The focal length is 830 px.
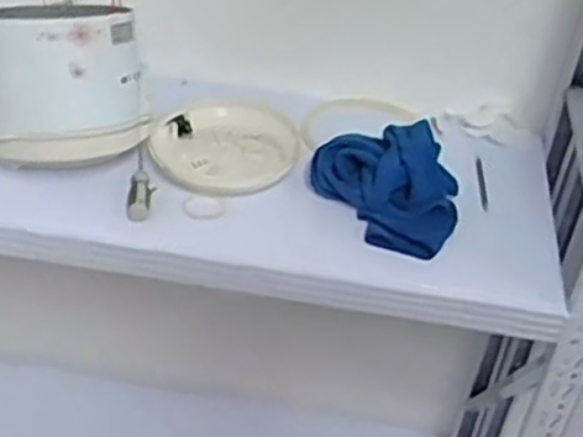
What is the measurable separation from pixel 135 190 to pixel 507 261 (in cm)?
49.4

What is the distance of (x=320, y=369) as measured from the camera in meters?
1.784

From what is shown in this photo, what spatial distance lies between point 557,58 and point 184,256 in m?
0.661

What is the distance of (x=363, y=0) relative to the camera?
4.892ft

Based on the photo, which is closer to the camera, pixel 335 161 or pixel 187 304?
pixel 335 161

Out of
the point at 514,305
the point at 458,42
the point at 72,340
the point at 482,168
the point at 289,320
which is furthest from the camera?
the point at 72,340

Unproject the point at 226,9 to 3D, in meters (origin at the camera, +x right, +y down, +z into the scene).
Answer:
(-0.125, -0.406, 1.604)

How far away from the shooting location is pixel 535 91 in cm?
128.9

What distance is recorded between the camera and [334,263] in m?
1.076

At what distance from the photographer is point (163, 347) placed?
1887 mm

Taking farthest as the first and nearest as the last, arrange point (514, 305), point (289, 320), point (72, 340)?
point (72, 340) → point (289, 320) → point (514, 305)

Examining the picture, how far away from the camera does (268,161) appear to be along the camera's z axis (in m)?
1.152

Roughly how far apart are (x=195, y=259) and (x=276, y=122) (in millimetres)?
247

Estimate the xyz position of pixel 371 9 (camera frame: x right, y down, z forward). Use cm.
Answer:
(14.4, -37.8, 149.0)

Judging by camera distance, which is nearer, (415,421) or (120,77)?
(120,77)

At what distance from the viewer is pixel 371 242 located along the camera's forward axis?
1070 mm

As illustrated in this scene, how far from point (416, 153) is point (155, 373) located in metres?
1.045

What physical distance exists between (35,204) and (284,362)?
32.67 inches

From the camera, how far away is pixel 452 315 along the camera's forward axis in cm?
102.2

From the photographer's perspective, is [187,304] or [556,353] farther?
[187,304]

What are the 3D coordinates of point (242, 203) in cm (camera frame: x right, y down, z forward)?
(-6.6, -2.1, 111.6)

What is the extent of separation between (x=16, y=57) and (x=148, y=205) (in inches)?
9.40

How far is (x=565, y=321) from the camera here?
996 millimetres
